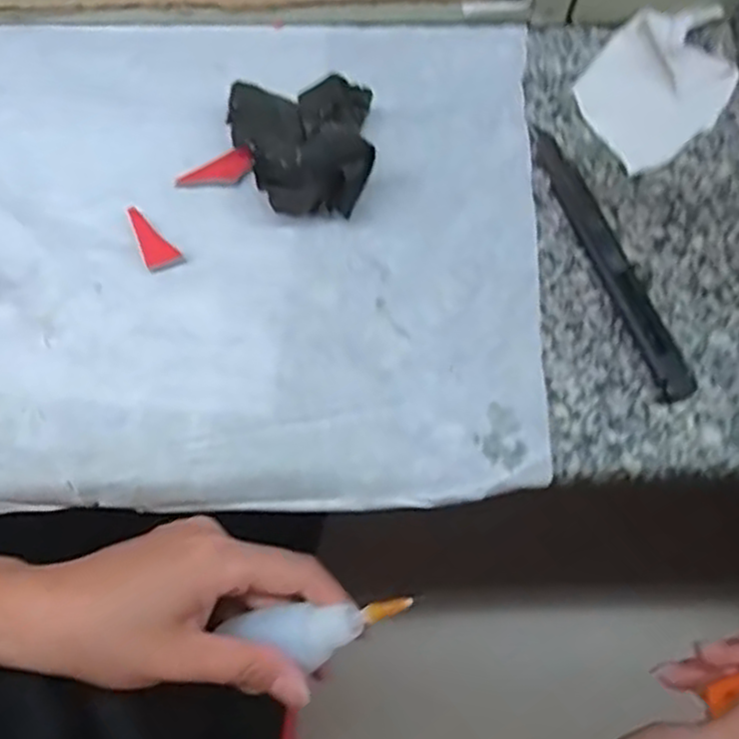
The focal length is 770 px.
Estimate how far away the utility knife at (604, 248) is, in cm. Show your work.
Opposite edges: (538, 128), (684, 399)
Physical size across the line of sight ≈ 14.0 cm
Apparent size = √((684 − 538)² + (399 − 128)²) = 308 px
Depth = focal length × physical size / apparent size = 770 × 14.0 / 308 = 35.0 cm
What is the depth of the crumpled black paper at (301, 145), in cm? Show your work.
Opposite edges: (233, 145), (374, 146)
Physical size across the line of sight ≈ 6.5 cm
Apparent size = √((374 − 233)² + (146 − 145)²) = 141 px
Depth = focal length × physical size / apparent size = 770 × 6.5 / 141 = 35.5 cm
